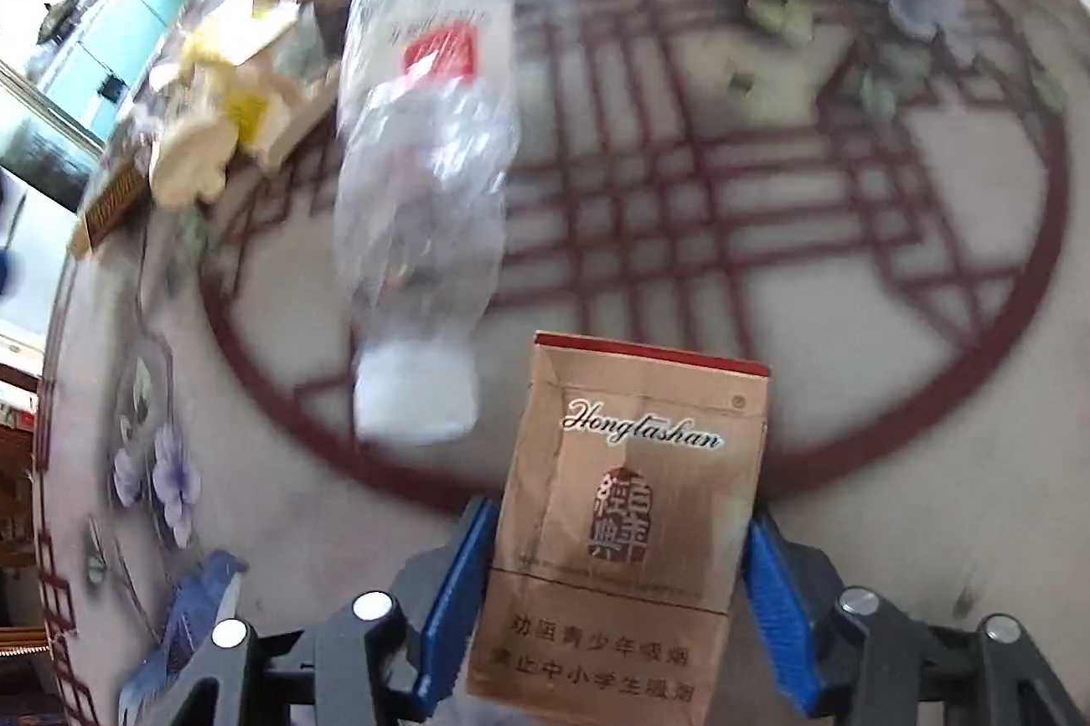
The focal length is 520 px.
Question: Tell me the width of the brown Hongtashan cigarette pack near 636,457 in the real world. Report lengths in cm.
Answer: 5.3

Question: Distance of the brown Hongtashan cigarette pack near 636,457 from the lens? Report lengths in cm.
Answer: 11.0

